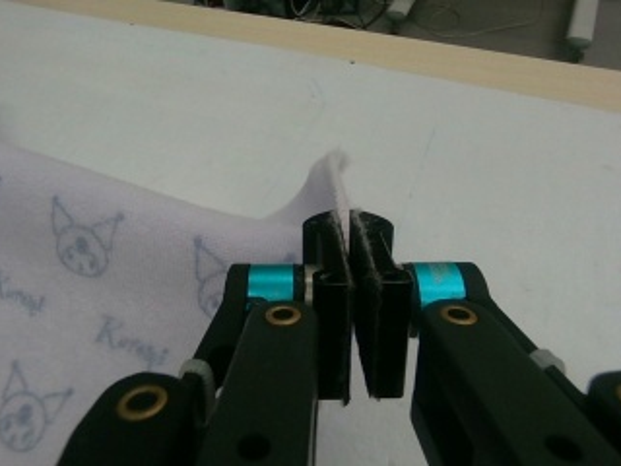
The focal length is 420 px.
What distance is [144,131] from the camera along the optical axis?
0.882 ft

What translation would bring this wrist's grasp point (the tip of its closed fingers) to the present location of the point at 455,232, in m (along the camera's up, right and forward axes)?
(0.007, 0.065, 0.096)

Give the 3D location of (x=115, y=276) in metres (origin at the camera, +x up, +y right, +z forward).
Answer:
(-0.019, -0.084, 0.179)

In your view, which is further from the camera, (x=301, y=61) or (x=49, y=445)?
(x=301, y=61)

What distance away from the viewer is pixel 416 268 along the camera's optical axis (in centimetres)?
8.6

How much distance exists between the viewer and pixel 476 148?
0.24 m

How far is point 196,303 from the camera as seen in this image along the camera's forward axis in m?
0.17

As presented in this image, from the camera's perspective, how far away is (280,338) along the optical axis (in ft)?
0.21

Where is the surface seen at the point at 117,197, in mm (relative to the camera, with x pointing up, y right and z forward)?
(15, -80, 172)

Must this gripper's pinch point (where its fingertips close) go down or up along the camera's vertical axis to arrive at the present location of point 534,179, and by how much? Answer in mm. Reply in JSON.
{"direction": "up", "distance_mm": 35}

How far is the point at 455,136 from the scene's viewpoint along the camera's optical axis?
246 millimetres

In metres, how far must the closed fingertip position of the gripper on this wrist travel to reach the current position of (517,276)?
0.12

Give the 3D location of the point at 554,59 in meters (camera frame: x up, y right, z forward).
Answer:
(0.553, 0.773, 1.351)

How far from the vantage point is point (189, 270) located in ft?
0.56

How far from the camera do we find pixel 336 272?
86mm

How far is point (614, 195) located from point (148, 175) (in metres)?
0.25

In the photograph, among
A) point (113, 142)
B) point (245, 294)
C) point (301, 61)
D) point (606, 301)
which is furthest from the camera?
point (301, 61)

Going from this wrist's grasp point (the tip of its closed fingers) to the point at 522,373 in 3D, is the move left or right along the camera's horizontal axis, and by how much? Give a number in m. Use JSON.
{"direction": "right", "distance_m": 0.023}

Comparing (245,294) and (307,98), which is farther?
(307,98)

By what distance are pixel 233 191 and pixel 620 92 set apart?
265mm

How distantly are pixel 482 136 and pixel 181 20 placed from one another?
0.29 metres

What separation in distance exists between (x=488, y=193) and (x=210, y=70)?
208mm

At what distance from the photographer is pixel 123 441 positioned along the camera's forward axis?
50 millimetres

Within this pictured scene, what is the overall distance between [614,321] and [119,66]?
346mm

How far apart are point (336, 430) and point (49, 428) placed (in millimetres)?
108

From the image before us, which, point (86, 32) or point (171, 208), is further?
point (86, 32)

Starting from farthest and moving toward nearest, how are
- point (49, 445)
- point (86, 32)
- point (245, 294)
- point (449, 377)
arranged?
point (86, 32)
point (49, 445)
point (245, 294)
point (449, 377)
